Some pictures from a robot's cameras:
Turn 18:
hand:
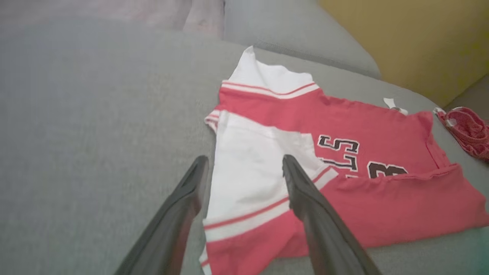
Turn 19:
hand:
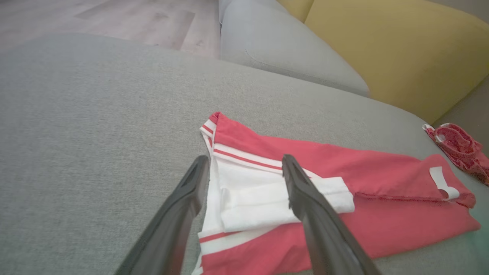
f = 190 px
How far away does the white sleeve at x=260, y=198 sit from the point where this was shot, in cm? 18.0
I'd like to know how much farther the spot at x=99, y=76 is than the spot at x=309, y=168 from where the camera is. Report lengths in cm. 4.0
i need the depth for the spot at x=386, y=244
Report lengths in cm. 20.1
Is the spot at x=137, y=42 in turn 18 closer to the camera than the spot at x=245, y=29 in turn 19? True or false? True
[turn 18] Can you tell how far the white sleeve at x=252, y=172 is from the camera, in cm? 18.8
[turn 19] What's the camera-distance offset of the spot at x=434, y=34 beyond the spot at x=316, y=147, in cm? 33.9
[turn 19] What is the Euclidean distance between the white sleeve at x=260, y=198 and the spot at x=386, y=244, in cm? 15.7
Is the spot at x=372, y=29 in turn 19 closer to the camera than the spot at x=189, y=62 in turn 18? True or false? False
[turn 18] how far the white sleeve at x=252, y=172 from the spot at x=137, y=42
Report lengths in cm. 29.2
